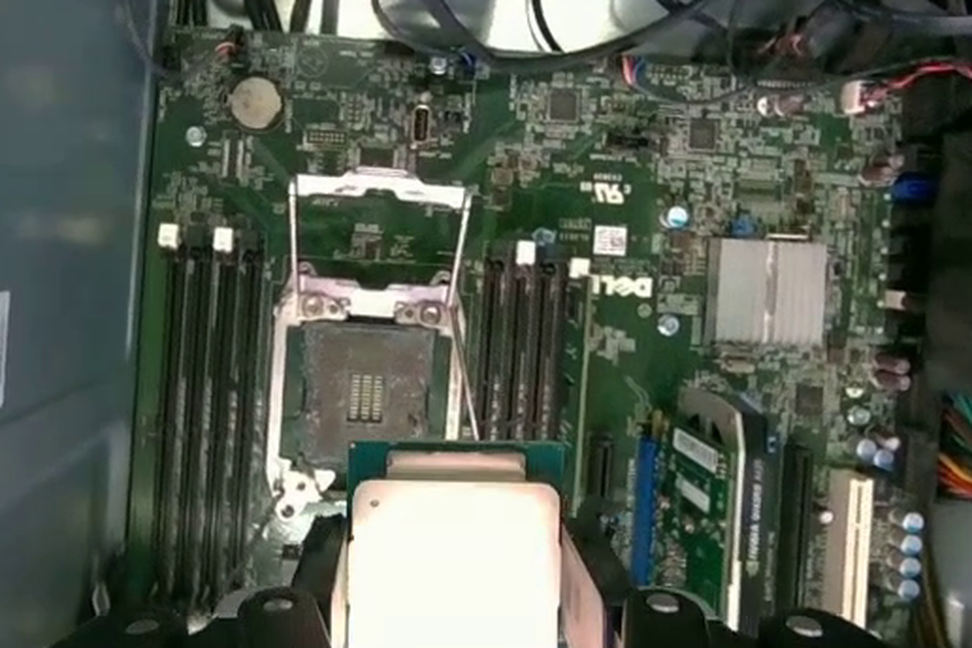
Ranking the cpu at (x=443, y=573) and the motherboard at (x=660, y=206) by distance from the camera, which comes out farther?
motherboard
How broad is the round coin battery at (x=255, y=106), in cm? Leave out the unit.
2.0
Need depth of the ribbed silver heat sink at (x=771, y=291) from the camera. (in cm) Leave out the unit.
29.7
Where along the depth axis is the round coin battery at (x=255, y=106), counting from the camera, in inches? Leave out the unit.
11.6
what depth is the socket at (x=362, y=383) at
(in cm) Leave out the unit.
29.7
